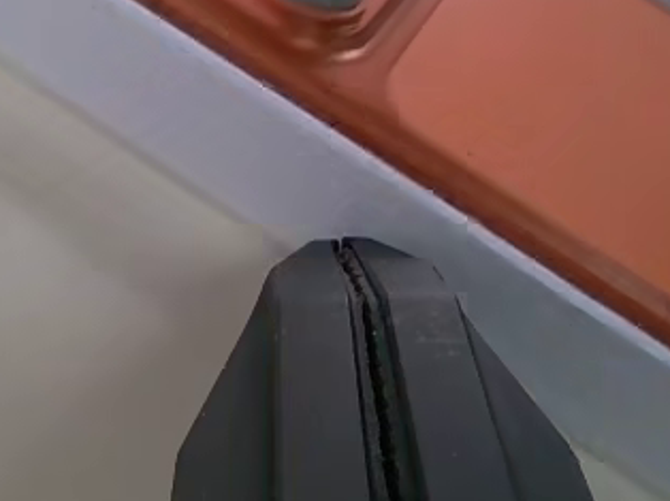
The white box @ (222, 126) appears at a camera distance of 10.4cm.
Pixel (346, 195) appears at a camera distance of 10.1cm.
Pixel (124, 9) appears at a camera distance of 9.7cm.
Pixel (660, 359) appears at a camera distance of 9.8cm.
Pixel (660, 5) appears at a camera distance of 15.1cm.
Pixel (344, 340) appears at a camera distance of 7.1cm.
